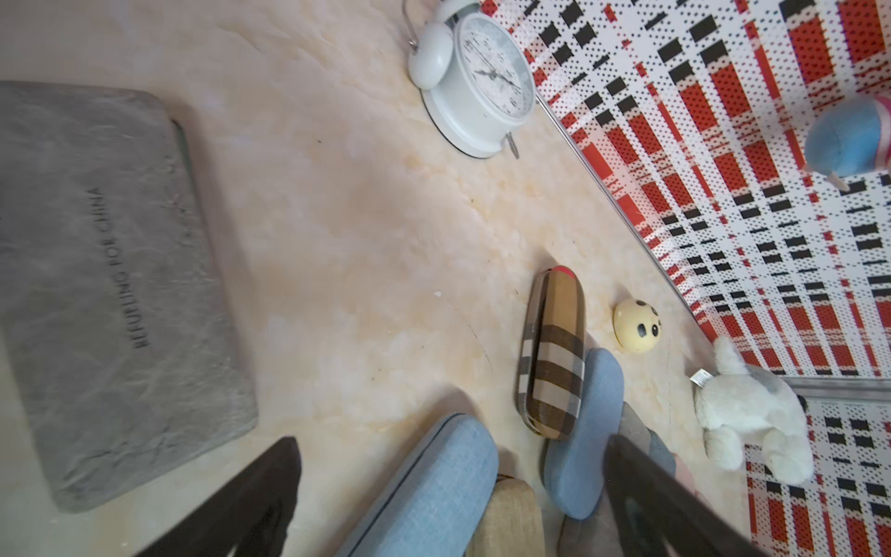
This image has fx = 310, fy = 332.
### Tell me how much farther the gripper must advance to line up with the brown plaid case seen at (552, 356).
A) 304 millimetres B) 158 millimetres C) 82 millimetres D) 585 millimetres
B

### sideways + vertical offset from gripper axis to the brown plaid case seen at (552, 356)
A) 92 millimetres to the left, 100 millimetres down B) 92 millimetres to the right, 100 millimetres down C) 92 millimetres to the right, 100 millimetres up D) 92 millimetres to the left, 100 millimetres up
B

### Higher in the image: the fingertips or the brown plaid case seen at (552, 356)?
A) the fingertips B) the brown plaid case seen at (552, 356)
B

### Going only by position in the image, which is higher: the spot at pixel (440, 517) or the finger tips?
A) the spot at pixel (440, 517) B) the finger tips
B

